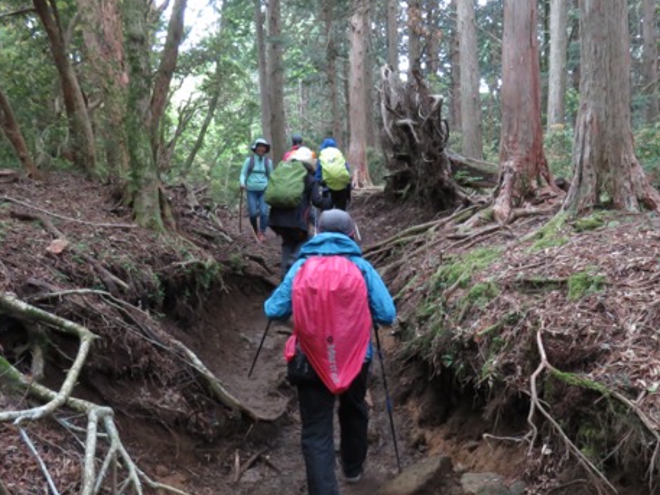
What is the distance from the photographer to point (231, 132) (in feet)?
97.8

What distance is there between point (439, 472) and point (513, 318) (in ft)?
4.54

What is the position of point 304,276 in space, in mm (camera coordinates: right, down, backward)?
(-186, 237, -5008)

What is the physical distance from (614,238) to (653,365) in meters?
2.36

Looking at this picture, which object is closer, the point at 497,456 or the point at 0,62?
the point at 497,456

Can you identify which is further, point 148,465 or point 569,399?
point 148,465

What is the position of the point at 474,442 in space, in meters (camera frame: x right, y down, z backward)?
(1.23, 1.65, -5.02)

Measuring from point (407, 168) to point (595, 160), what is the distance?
19.1ft

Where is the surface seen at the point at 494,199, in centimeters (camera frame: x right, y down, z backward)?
(241, -69, -870)

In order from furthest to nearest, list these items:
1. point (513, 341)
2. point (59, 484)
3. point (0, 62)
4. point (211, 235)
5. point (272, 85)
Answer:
point (272, 85)
point (0, 62)
point (211, 235)
point (513, 341)
point (59, 484)

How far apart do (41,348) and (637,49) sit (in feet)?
104

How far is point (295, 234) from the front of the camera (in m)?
9.47

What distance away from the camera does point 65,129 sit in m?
14.7

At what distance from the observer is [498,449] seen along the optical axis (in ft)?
15.2

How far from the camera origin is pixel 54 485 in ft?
10.3

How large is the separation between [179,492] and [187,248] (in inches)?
188

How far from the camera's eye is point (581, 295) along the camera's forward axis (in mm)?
4758

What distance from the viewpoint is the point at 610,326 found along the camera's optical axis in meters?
4.23

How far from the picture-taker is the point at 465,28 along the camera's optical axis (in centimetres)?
1663

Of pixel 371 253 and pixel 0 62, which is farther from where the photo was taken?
pixel 0 62

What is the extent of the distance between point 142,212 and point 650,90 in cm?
1656

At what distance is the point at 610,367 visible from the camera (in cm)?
387

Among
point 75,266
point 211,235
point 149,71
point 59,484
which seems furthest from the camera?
point 211,235
